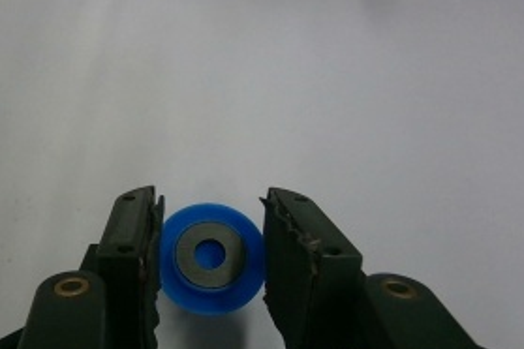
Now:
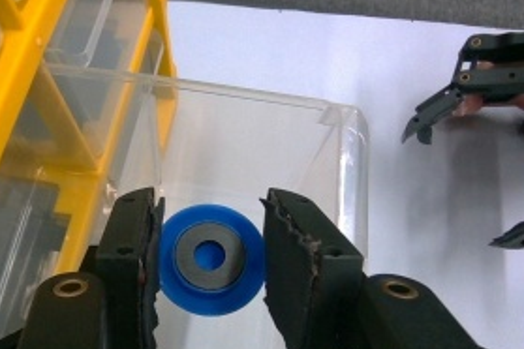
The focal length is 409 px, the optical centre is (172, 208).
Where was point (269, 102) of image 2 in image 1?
out of view
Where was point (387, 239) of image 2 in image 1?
out of view
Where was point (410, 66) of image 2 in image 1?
out of view
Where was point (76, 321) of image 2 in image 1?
on the gripper
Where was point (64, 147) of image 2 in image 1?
out of view
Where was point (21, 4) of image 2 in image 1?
out of view
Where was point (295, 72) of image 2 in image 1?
out of view
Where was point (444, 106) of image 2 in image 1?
out of view
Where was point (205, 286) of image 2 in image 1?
moved
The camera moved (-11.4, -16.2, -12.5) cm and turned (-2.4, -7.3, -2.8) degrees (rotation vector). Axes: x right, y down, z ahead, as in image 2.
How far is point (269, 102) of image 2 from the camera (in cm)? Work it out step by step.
In image 1: out of view, so can't triangulate
Depth by eye ~ 14.5 cm
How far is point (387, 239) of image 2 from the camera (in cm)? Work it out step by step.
In image 1: out of view, so can't triangulate
Depth by eye ~ 31.5 cm
